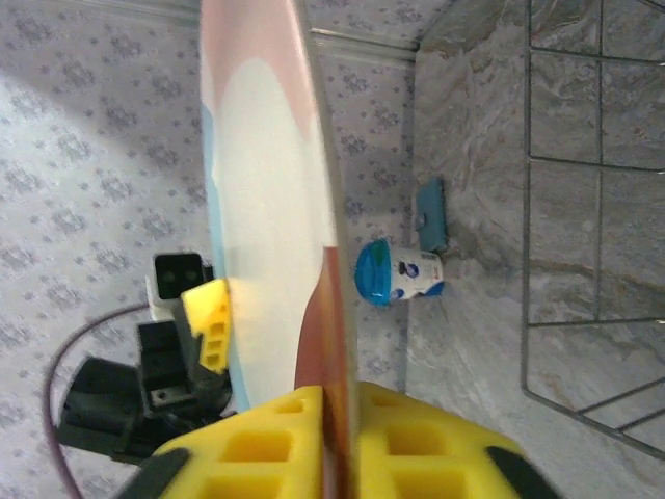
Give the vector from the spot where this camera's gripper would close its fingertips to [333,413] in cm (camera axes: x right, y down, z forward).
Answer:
(-0.1, -0.4, -1.6)

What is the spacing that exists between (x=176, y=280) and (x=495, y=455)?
32.3 cm

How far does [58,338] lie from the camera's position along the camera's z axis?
0.615 m

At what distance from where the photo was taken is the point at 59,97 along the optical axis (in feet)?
2.049

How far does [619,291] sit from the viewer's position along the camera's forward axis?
32.9 cm

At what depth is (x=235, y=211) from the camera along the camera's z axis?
0.210 metres

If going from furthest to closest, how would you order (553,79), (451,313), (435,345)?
(435,345), (451,313), (553,79)

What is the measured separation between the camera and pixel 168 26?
0.667 meters

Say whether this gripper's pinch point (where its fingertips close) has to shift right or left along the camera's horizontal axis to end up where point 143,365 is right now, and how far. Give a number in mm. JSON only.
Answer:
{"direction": "left", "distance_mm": 138}

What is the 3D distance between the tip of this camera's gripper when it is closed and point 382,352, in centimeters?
68.0

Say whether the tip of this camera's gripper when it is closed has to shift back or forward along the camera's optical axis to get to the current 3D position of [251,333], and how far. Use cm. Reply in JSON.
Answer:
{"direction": "forward", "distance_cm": 11.6}

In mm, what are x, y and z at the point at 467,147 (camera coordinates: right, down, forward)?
(182, -141, 553)

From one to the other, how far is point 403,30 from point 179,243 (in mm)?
537

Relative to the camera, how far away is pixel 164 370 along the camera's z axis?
0.292 metres

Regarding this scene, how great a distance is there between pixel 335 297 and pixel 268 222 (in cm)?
9.1

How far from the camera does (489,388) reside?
0.481 meters

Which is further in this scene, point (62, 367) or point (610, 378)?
point (62, 367)

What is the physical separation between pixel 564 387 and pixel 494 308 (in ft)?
0.404

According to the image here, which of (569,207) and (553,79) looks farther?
(553,79)

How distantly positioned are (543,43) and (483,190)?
0.171 metres

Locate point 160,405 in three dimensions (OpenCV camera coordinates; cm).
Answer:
(-12.1, 10.9, 28.1)

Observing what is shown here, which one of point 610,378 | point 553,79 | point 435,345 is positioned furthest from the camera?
point 435,345

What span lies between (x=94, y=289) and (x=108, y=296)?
0.024 metres

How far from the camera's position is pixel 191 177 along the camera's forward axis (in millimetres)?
672

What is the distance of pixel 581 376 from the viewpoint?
0.360 meters

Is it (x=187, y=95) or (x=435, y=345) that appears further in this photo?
(x=187, y=95)

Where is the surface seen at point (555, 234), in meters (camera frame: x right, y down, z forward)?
(0.218, -0.015, 0.396)
